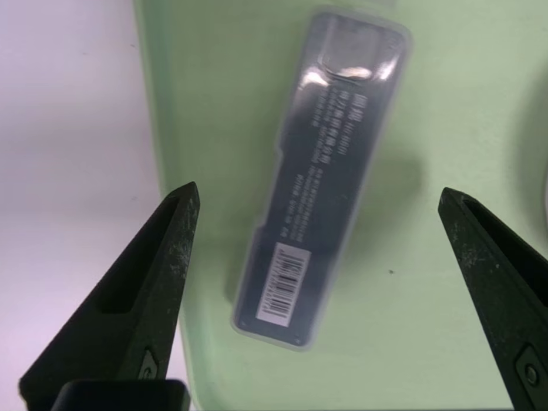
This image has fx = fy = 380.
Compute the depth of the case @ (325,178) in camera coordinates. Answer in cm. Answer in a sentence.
The estimated depth of the case @ (325,178) from the camera is 14.2 cm.
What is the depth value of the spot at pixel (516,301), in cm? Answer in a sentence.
From where the picture was taken, the spot at pixel (516,301) is about 7.9 cm away.
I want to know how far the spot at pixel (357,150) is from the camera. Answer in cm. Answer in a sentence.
From the lens, the spot at pixel (357,150) is about 14.0 cm away.
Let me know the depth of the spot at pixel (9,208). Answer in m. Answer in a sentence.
In this image, the depth of the spot at pixel (9,208) is roughly 0.177 m.
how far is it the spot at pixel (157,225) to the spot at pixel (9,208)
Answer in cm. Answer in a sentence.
The distance of the spot at pixel (157,225) from the spot at pixel (9,208) is about 11.7 cm.
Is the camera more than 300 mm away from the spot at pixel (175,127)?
Nope
